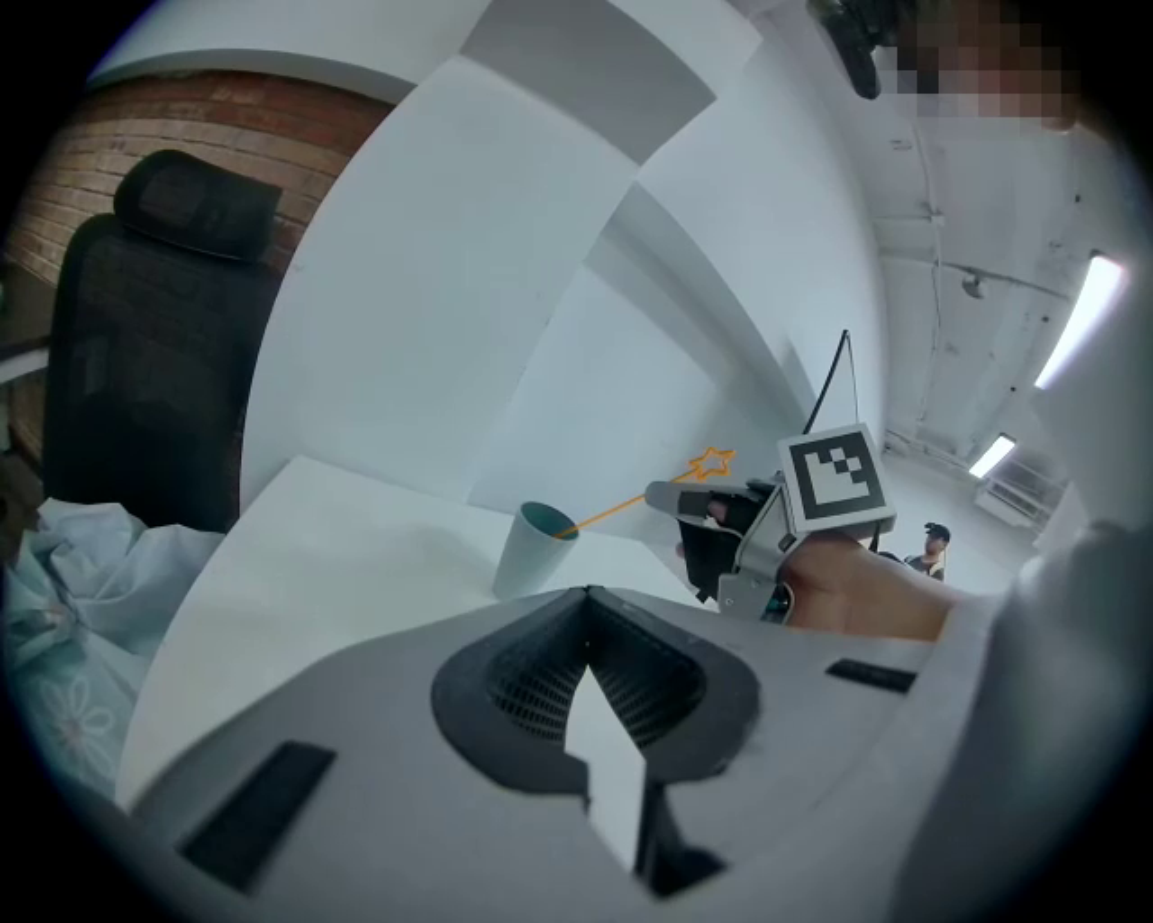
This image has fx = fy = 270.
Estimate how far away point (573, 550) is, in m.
0.518
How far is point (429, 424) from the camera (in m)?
0.399
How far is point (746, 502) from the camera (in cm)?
17.4
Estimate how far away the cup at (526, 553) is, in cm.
30.9
